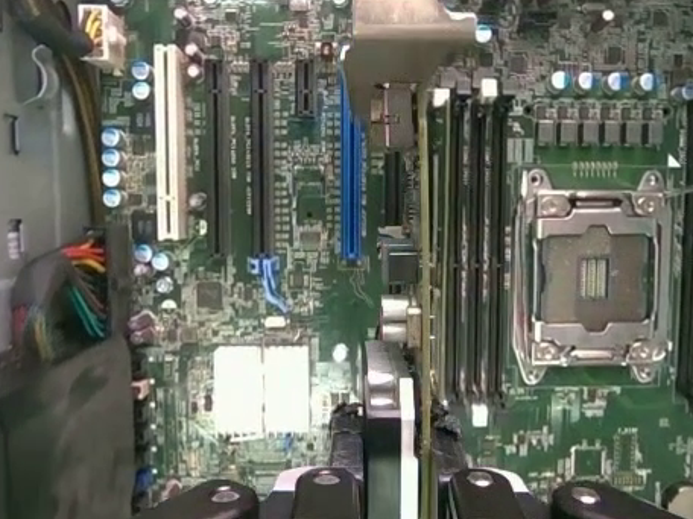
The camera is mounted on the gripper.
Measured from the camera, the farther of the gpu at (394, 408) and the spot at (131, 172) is the spot at (131, 172).
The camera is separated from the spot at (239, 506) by 9.7 cm.
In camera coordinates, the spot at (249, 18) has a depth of 27.3 cm.
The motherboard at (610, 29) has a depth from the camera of 27.3 cm.
